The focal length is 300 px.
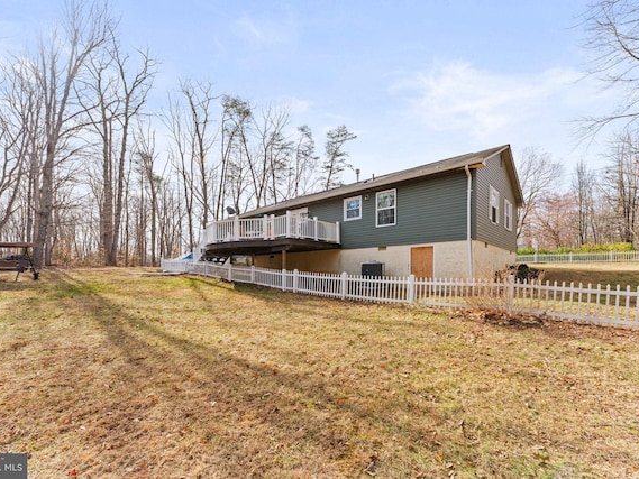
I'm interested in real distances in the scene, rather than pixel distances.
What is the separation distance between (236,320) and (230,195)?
23.2 m

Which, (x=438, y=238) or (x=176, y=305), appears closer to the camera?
(x=176, y=305)

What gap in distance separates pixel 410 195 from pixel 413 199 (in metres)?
0.23

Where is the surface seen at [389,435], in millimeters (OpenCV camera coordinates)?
(678, 1930, 2945)

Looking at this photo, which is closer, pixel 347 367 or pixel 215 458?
pixel 215 458

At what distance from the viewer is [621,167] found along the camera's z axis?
3080cm

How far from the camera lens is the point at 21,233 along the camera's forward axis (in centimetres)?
2656

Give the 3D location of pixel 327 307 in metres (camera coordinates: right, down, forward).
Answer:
(0.21, 2.02, 8.80)

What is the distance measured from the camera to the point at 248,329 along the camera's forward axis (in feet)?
21.2

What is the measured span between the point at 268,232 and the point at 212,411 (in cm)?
979

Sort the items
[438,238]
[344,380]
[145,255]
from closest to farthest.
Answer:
1. [344,380]
2. [438,238]
3. [145,255]

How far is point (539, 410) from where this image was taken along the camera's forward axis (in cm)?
346

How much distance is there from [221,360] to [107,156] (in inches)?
881

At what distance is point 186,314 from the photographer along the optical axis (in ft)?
24.8

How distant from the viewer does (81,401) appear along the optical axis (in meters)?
3.40

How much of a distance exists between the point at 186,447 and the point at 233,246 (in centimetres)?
1114

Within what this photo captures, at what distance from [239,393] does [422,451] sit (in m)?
2.18

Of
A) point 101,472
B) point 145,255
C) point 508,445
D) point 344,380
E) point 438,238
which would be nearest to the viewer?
point 101,472

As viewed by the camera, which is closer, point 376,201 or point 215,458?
point 215,458

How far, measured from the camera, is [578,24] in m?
8.45

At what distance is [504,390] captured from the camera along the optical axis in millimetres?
3867

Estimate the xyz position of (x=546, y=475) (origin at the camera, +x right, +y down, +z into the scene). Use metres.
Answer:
(1.84, 1.92, 2.49)

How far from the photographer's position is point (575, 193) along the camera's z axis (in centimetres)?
3733
